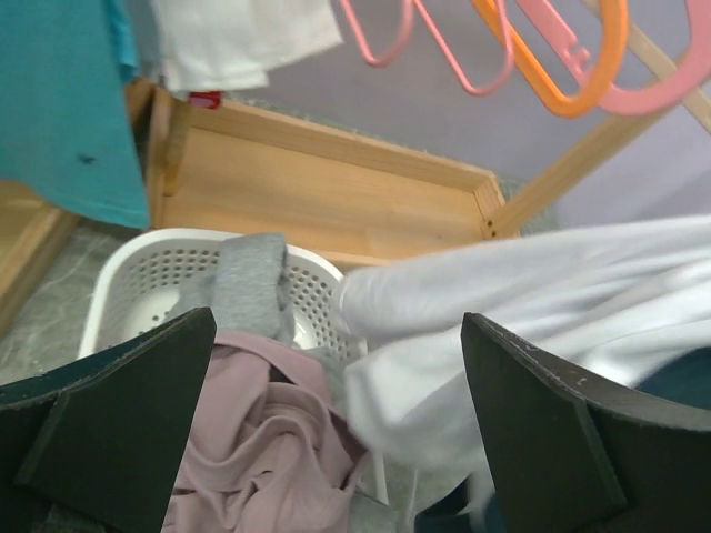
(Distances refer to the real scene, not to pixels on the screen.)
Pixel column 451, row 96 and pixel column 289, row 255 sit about 46.2 centimeters from each other.
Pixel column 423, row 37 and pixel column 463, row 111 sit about 16.8 centimeters from each other.
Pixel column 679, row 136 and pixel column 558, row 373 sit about 90.6 centimeters from each other.
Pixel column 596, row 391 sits 8.1 centimeters from the camera.
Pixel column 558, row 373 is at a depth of 9.0 centimeters.
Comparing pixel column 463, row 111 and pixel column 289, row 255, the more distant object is pixel column 463, row 111.
